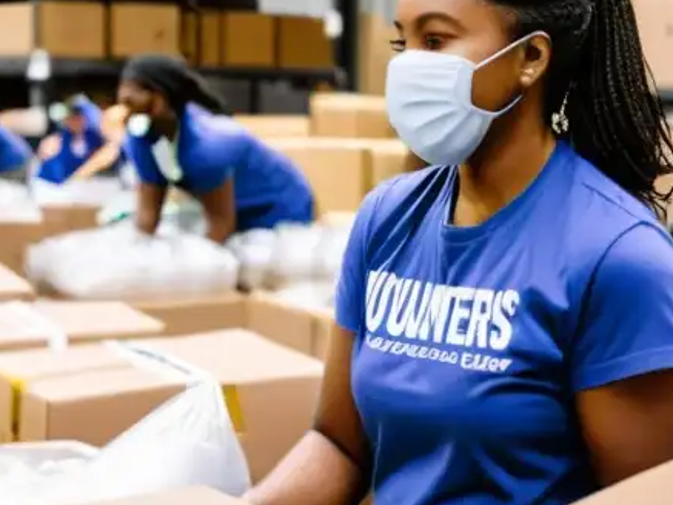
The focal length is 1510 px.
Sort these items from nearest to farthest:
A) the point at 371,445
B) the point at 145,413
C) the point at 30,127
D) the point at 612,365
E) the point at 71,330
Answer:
the point at 612,365, the point at 371,445, the point at 145,413, the point at 71,330, the point at 30,127

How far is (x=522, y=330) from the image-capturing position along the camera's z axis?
4.98ft

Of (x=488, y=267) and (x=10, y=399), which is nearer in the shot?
(x=488, y=267)

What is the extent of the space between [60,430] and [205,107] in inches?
98.3

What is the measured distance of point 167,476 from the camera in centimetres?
161

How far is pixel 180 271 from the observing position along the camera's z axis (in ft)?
13.6

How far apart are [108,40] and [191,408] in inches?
270

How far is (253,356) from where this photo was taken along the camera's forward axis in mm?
2872

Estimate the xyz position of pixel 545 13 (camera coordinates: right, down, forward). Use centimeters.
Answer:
(23, -26, 166)

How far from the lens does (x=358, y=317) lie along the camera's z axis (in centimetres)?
175

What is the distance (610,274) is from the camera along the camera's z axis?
149 cm

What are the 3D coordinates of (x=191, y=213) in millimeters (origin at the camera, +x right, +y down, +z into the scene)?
(-483, -131, 5025)

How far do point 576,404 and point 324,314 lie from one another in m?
2.04

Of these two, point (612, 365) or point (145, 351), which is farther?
point (145, 351)

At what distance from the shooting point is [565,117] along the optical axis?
1.73m

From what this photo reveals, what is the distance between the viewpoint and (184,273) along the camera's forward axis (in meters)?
4.13

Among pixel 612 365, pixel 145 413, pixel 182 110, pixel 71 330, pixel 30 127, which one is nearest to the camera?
pixel 612 365

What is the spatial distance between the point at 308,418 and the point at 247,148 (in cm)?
201

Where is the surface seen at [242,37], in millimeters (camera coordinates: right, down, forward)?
(-564, -1289, 9048)

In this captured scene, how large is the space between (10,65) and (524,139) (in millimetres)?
7227

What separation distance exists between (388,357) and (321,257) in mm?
2789

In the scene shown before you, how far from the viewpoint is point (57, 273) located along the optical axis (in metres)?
4.19

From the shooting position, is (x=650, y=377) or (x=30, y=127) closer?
(x=650, y=377)
